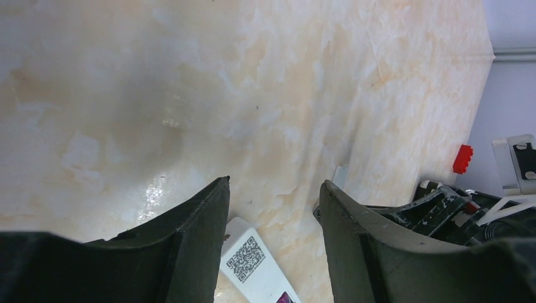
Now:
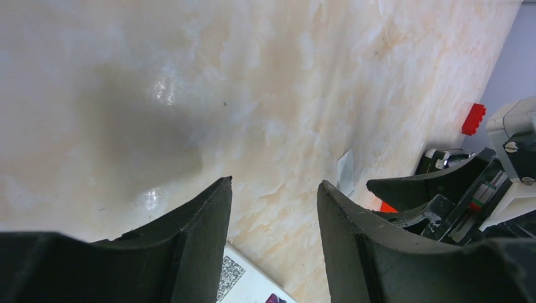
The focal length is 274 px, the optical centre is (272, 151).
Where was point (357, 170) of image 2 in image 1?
[359, 187]
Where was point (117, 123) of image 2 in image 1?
[183, 108]
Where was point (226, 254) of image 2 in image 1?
[252, 235]
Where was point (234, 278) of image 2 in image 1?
[256, 261]
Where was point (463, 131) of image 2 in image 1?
[454, 170]
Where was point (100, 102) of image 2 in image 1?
[176, 91]
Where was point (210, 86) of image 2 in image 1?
[249, 91]
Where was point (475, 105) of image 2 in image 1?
[462, 146]
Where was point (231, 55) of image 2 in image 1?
[264, 70]
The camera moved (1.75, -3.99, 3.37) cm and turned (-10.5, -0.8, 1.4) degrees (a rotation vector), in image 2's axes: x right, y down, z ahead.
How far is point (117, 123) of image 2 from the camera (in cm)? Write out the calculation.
In image 1: (183, 108)
Lens distortion: small
Corrected for the turn = (183, 108) rotated by (10.5, 0.8, -1.4) degrees = (181, 57)
Parallax in y = 57 - 123 = -66 px
Pixels from centre = 57 - 151 = -94 px
Depth = (focal length × move down - pixels from centre × move ahead) / parallax = (274 × (-3.99) - (-94) × 3.37) / (-66) = (-1093.26 - (-316.78)) / (-66) = -776.48 / (-66) = 11.8 cm
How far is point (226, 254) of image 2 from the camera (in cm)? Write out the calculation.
In image 1: (252, 235)
Lens distortion: small
Corrected for the turn = (252, 235) rotated by (10.5, 0.8, -1.4) degrees = (258, 183)
Parallax in y = 183 - 254 = -71 px
Pixels from centre = 183 - 151 = 32 px
Depth = (focal length × move down - pixels from centre × move ahead) / parallax = (274 × (-3.99) - 32 × 3.37) / (-71) = (-1093.26 - 107.84) / (-71) = -1201.1 / (-71) = 16.9 cm
